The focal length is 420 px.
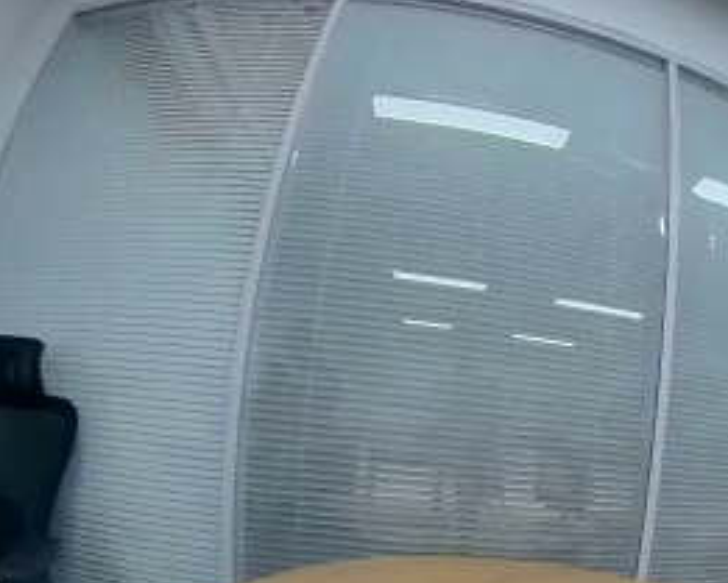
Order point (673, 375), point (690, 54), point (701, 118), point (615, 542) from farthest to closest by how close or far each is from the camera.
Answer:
point (690, 54) > point (701, 118) > point (673, 375) > point (615, 542)

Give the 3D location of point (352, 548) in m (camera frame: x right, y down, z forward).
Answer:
(-0.066, 0.630, 0.965)

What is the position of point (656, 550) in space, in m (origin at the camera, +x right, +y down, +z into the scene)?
(0.771, 0.688, 0.802)

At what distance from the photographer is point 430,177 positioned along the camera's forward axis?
122.7 cm

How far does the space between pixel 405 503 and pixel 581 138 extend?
3.893 ft

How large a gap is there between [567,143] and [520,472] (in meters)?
0.99

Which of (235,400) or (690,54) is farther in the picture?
(690,54)

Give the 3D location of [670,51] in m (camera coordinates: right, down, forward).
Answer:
(1.007, -0.989, 1.296)

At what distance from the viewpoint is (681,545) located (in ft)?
2.60

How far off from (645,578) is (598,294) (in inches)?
33.20

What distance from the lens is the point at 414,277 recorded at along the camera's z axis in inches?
45.11

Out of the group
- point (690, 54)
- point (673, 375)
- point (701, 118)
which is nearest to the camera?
point (673, 375)

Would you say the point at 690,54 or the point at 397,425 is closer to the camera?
the point at 397,425

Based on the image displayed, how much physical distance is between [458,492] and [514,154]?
0.97m

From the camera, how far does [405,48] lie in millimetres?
1385

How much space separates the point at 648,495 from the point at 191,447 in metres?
1.26

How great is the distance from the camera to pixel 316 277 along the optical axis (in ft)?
3.89

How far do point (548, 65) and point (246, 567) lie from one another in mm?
1737

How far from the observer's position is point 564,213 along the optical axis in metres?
1.15

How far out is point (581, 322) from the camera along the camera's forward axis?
3.425ft

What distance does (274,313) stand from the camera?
3.852ft

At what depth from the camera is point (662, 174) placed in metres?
1.15

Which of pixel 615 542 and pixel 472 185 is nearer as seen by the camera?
pixel 615 542
